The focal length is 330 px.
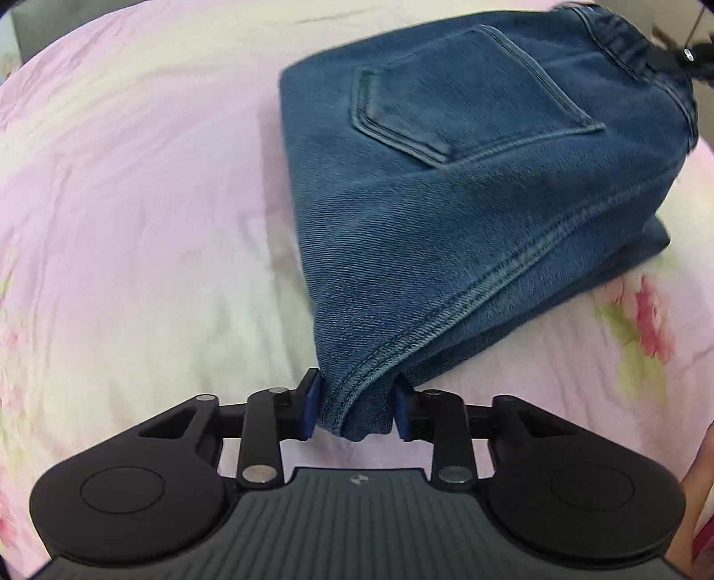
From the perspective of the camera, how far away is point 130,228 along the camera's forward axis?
209 mm

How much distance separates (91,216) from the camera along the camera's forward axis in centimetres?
21.1

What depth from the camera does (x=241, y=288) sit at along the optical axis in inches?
7.73

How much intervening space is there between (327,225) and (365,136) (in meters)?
0.066

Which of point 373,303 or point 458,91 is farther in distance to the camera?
point 458,91

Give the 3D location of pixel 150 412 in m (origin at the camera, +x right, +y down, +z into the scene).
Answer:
(-0.128, 0.070, 0.161)

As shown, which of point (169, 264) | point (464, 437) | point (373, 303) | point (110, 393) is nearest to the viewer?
point (464, 437)

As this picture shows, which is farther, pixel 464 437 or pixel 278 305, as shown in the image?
pixel 278 305

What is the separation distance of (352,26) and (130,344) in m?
0.439

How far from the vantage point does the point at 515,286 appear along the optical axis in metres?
0.129

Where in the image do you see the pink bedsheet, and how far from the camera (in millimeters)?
(134,179), 227 millimeters

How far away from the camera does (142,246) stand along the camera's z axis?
20.3 cm

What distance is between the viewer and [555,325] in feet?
0.624

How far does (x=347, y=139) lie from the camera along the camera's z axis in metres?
0.173

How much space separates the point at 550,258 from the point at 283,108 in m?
0.202

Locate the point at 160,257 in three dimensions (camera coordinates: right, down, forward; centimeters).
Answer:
(-14.3, -2.8, 20.1)

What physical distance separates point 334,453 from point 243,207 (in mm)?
174

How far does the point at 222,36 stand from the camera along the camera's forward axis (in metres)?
0.311
